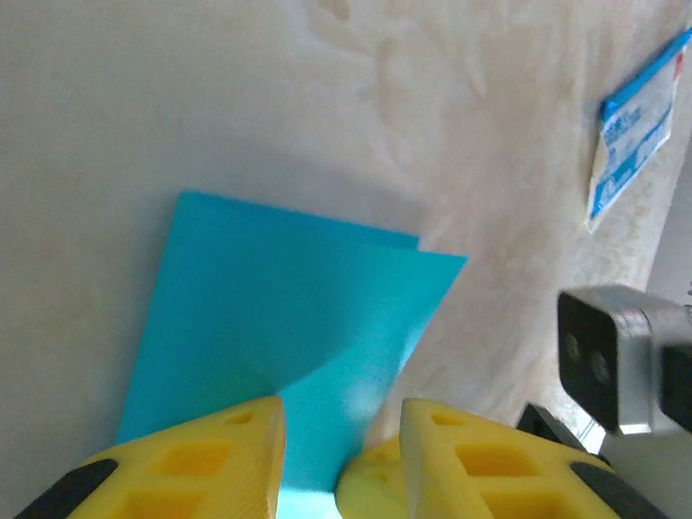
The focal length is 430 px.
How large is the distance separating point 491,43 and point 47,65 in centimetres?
13.5

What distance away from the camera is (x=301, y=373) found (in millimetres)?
120

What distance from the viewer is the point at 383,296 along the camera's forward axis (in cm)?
13.3

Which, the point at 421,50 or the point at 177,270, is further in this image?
the point at 421,50

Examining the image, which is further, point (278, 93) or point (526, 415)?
point (526, 415)

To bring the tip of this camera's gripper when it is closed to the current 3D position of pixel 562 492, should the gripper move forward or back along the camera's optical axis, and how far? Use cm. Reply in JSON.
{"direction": "back", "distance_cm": 3.6}

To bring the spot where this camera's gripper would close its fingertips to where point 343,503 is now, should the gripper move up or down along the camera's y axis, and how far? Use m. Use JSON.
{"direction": "down", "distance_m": 0.050}

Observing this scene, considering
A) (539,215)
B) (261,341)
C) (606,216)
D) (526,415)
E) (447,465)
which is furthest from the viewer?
(606,216)

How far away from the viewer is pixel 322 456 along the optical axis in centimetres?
14.0

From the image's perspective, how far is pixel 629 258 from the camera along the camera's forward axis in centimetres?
40.9

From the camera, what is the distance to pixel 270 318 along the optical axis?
106 millimetres

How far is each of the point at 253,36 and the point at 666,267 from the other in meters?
0.661

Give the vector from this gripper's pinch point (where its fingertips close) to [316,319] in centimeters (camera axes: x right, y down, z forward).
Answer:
(-0.7, -1.9, 2.3)

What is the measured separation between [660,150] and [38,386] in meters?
0.473

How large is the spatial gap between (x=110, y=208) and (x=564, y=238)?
0.830 feet

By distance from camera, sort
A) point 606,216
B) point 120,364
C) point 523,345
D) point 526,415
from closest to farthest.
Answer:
point 120,364 < point 526,415 < point 523,345 < point 606,216

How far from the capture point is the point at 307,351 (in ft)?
0.388

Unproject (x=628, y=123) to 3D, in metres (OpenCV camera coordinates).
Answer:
(0.185, -0.089, 0.269)

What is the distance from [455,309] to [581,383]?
0.173 ft

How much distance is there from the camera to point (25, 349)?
0.237ft

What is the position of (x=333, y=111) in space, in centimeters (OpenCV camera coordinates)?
(-0.1, -3.7, 10.5)

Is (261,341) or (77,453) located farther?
(261,341)

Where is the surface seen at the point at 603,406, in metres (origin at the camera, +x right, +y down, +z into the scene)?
(0.086, 0.047, 0.137)

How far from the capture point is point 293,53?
0.093 m

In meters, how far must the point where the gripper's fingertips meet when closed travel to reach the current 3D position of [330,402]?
0.041

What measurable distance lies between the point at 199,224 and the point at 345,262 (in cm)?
4.4

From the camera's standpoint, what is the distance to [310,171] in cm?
10.6
